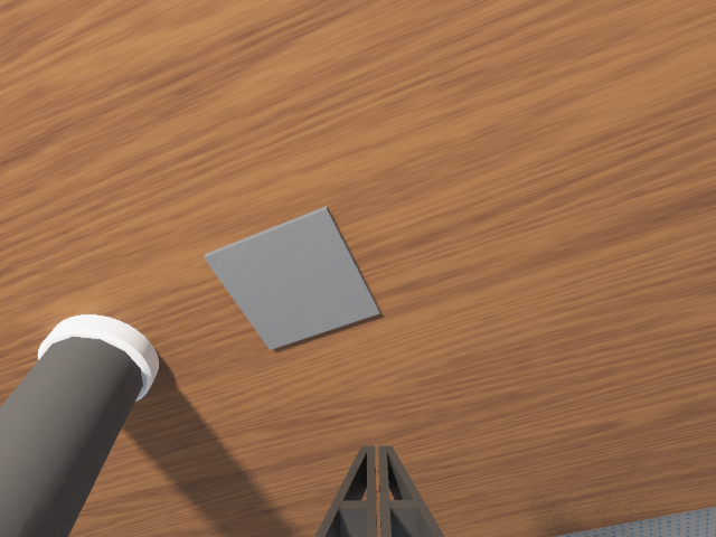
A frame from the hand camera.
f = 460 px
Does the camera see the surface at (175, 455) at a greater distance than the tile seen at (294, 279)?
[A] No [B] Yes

[B]

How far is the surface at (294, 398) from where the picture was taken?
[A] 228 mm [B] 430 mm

[B]

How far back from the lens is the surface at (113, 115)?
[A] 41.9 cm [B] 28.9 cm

[B]

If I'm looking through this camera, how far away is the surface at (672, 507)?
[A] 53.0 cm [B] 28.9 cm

[A]

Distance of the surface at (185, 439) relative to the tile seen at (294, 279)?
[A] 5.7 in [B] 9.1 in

[B]

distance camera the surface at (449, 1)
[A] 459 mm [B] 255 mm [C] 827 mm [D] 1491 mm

[B]

